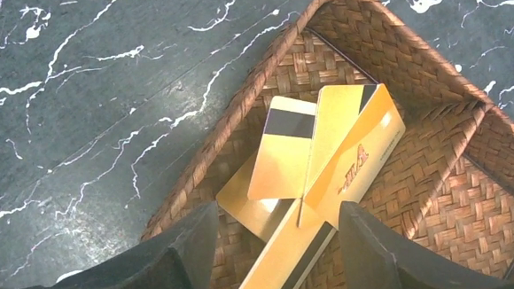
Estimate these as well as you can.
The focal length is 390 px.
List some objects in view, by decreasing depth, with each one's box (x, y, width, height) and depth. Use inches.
- yellow card: [300, 84, 105, 144], 9.5 in
- yellow card: [216, 153, 76, 89], 9.1 in
- yellow card: [305, 85, 71, 108], 8.3 in
- yellow card: [247, 97, 68, 102], 7.9 in

